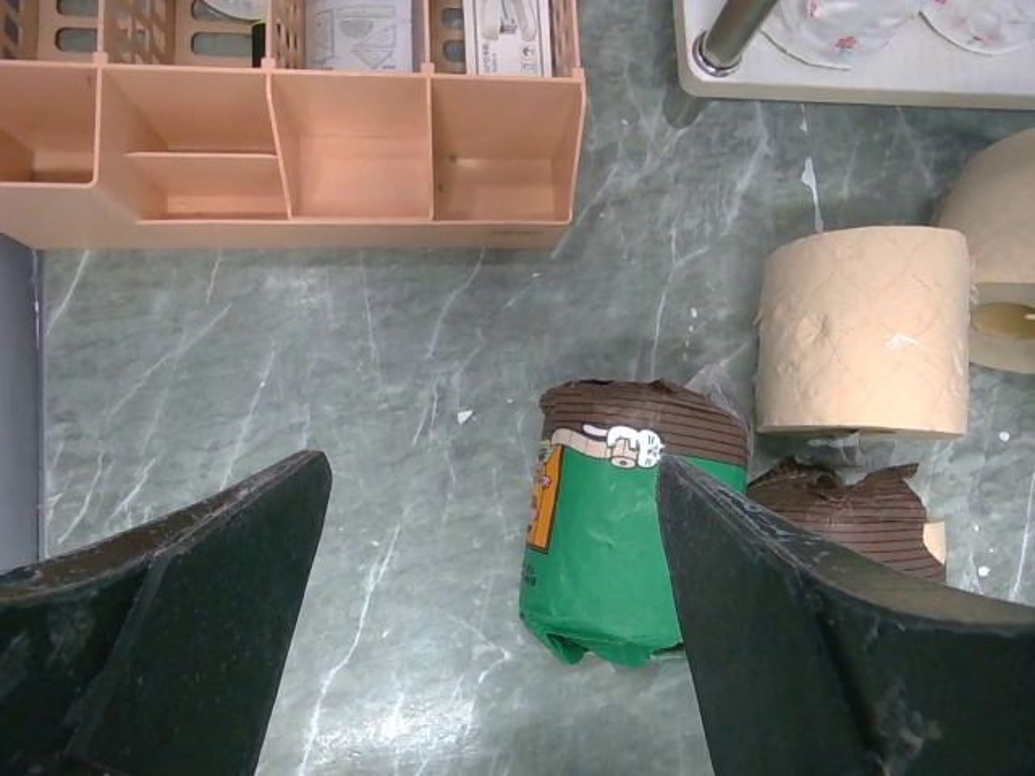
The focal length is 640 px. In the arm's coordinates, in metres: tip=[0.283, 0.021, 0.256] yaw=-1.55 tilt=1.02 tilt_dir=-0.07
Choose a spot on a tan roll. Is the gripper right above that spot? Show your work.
Tan roll: pixel (990, 202)
Going straight down, the gripper lands at: (472, 480)
Error right in the picture ≈ 0.311 m
Error up in the picture ≈ 0.166 m
Picture right, in the arm's axes = (cos(yaw), sin(yaw)) = (cos(-1.55), sin(-1.55)) = (0.021, -1.000)
Picture up, in the arm's axes = (-sin(yaw), cos(yaw)) = (1.000, 0.021)
Move = error right * picture right + error up * picture up = 0.311 * (0.021, -1.000) + 0.166 * (1.000, 0.021) = (0.173, -0.308) m
Goal = tip + move = (0.283, 0.021) + (0.173, -0.308) = (0.456, -0.287) m
Distance to move = sqrt(0.173^2 + (-0.308)^2) = 0.353 m
Lined up (within 0.02 m)? 0.353 >= 0.02, so no
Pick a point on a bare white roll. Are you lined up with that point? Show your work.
Bare white roll: pixel (864, 306)
Going straight down, the gripper lands at: (472, 480)
Error right in the picture ≈ 0.200 m
Error up in the picture ≈ 0.089 m
Picture right, in the arm's axes = (cos(yaw), sin(yaw)) = (cos(-1.55), sin(-1.55)) = (0.021, -1.000)
Picture up, in the arm's axes = (-sin(yaw), cos(yaw)) = (1.000, 0.021)
Move = error right * picture right + error up * picture up = 0.200 * (0.021, -1.000) + 0.089 * (1.000, 0.021) = (0.093, -0.198) m
Goal = tip + move = (0.283, 0.021) + (0.093, -0.198) = (0.376, -0.177) m
Distance to move = sqrt(0.093^2 + (-0.198)^2) = 0.219 m
Lined up (within 0.02 m)? 0.219 >= 0.02, so no
